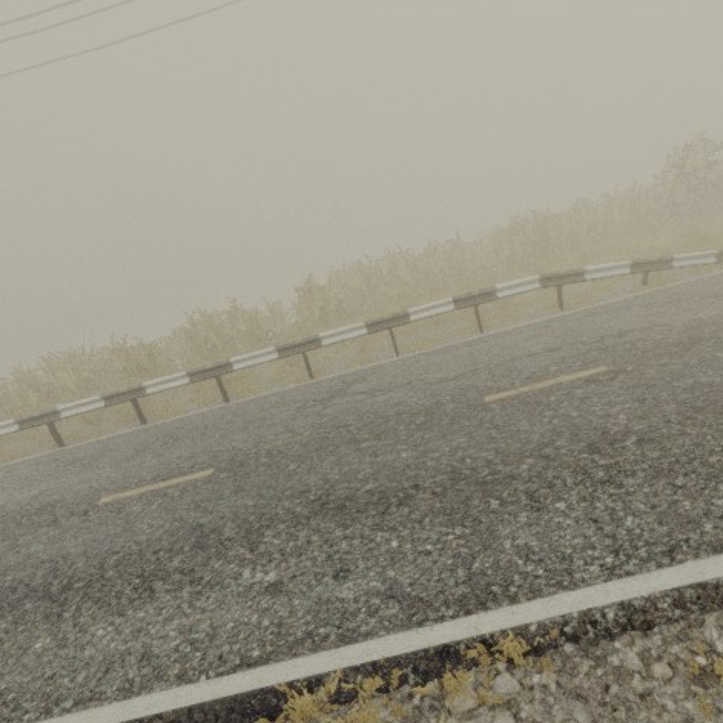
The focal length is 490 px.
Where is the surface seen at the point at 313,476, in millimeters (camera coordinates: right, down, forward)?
(-574, 1459, 6320)

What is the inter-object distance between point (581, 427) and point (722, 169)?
1466 cm

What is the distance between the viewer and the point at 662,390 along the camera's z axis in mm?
5592

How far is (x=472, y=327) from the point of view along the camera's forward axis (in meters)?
11.4

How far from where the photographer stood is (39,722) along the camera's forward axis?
413cm

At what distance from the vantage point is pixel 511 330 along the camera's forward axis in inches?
390

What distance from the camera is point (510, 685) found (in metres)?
3.20

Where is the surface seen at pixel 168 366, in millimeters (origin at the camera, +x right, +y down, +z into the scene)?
(-6104, 148, 16459)

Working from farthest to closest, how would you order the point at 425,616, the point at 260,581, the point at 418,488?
the point at 418,488 → the point at 260,581 → the point at 425,616

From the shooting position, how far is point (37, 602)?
5.66m

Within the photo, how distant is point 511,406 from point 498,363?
1.82 meters

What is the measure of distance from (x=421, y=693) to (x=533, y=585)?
1.13 meters

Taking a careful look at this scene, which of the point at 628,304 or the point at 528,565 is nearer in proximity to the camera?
the point at 528,565

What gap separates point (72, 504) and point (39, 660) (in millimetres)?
3476

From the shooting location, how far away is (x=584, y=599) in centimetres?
344

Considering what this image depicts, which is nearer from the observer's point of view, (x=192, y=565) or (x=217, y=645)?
(x=217, y=645)

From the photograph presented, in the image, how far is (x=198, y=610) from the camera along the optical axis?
4690 millimetres

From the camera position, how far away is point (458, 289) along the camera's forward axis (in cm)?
1580

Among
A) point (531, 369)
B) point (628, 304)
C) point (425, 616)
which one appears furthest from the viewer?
point (628, 304)

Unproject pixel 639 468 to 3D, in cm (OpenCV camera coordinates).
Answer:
(267, 103, 447)

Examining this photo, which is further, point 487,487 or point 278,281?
point 278,281

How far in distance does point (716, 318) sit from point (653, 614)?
5719 millimetres
